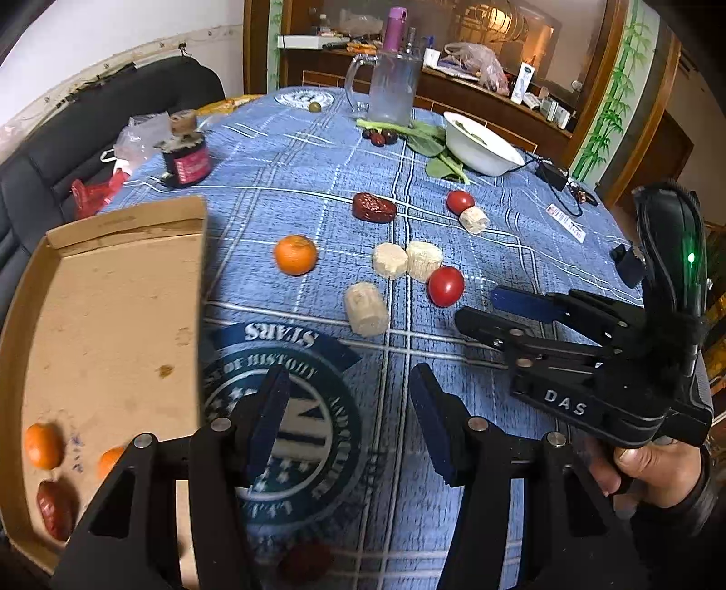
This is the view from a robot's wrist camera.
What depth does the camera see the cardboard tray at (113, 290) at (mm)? 175 mm.
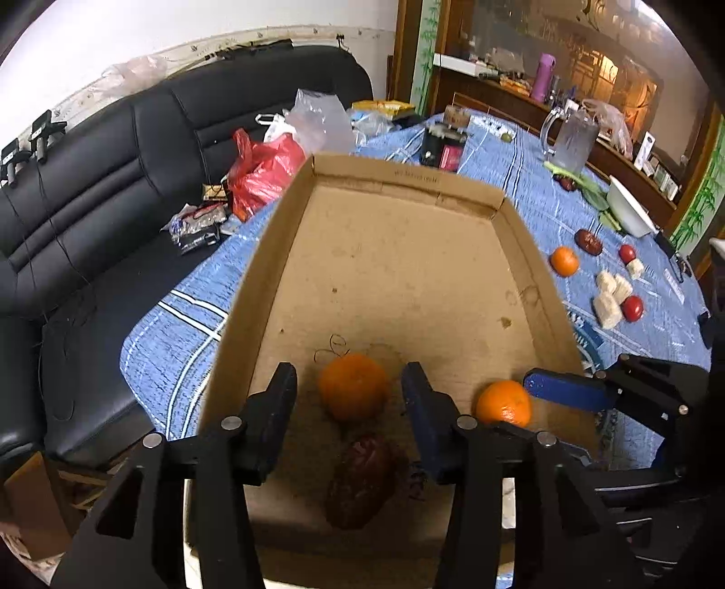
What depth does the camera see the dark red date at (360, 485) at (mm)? 96 mm.
